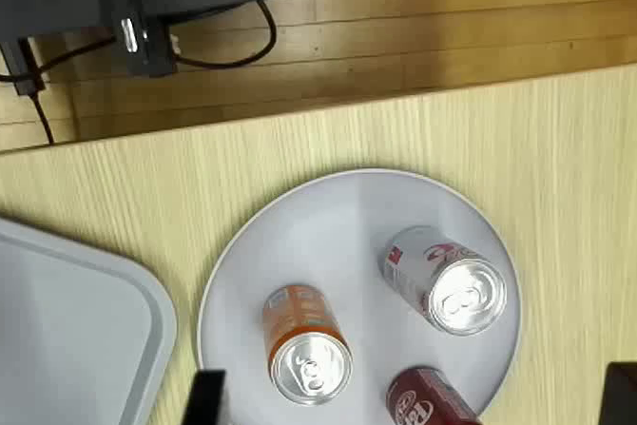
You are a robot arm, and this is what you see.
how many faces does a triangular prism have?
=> five faces
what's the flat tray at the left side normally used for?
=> it's normally used for carrying or holding things.
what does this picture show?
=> it's a view from above of some drink cans on a round plate, with part of a tray next to it on a wooden table.
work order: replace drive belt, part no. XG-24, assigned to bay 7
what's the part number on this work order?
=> XG-24
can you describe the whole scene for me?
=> a light wood-look table holds a round pale grey plate with drink cans on it, and a grey tray with rounded corners sits to the left. beyond the table edge there's a wooden floor with some black equipment and cables. dark parts of what looks like a gripper poke in at the bottom and right edges.
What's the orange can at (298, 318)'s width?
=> 5.2 cm
